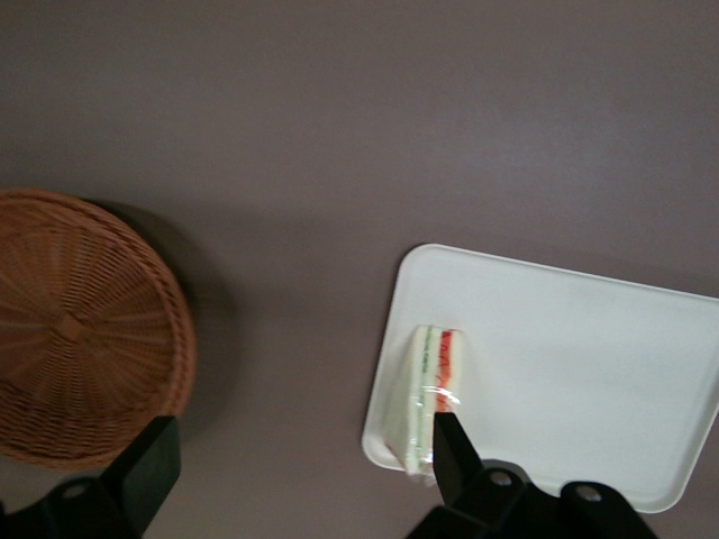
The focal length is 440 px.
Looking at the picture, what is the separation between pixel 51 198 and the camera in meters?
0.389

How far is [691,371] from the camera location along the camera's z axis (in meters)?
0.472

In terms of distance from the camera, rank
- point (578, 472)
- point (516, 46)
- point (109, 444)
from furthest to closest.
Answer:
point (578, 472)
point (109, 444)
point (516, 46)

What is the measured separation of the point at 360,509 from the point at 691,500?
15.28 inches

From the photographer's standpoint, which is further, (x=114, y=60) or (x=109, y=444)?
(x=109, y=444)

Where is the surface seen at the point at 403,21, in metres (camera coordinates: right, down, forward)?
(0.038, -0.235, 0.402)

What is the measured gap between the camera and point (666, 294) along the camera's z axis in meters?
0.454

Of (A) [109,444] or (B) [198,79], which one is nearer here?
(B) [198,79]

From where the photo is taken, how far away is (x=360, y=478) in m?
0.516

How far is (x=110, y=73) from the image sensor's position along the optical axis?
0.418 m

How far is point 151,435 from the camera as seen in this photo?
4.99 inches

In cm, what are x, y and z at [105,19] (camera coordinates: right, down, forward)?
(-24.2, -24.1, 40.8)

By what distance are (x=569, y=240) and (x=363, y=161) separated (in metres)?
0.225

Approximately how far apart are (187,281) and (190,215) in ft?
0.232

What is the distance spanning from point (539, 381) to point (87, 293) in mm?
492

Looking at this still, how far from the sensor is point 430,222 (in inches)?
17.48

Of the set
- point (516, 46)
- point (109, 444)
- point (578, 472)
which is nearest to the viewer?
point (516, 46)

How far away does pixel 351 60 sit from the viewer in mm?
411

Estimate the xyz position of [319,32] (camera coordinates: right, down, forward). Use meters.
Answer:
(-0.040, -0.228, 0.406)

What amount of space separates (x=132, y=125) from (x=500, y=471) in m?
0.459

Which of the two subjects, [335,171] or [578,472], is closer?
[335,171]

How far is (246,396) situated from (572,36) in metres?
0.495

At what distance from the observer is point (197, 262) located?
1.502 ft
